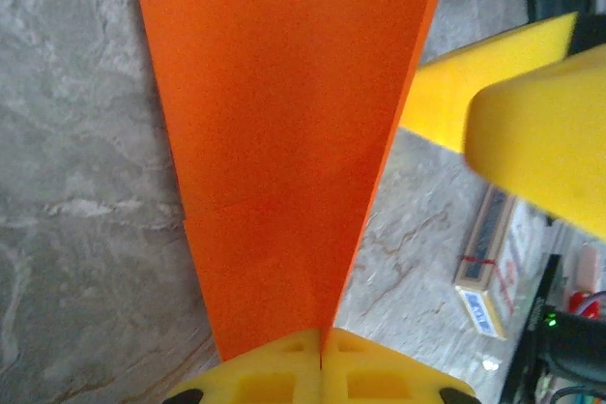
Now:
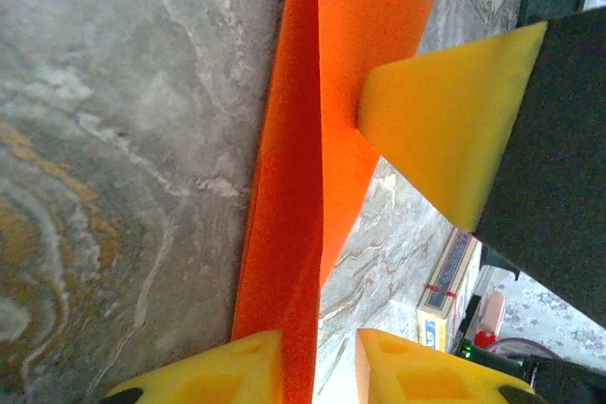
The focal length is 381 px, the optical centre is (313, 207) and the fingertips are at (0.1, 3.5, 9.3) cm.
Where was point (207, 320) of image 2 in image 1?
[111, 342]
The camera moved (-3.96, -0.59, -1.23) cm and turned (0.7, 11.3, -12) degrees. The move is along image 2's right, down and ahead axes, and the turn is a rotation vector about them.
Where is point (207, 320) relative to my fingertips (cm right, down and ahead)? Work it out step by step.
Match in image 1: (111, 342)
Lens distortion: small
Corrected for the turn = (111, 342) rotated by (-0.7, -11.3, 12) degrees = (-29, 307)
Shift in x = -29 − 207 = -236 px
Pixels from centre = -29 − 313 = -342 px
Depth = (focal length × move right − pixels from centre × move ahead) / shift = (381 × (-3.96) − (-342) × (-1.23)) / (-236) = (-1508.76 − 420.66) / (-236) = -1929.42 / (-236) = 8.2 cm
Right of the camera = (x − centre x) × depth / focal length = (207 − 313) × 8.2 / 381 = -2.3 cm
Down from the camera = (y − centre y) × depth / focal length = (320 − 207) × 8.2 / 381 = 2.4 cm
From the fingertips = (right, down, depth) − fingertips = (-2.3, 2.4, 8.2) − (0.1, 3.5, 9.3) = (-2.4, -1.1, -1.1) cm
Between the fingers? maybe
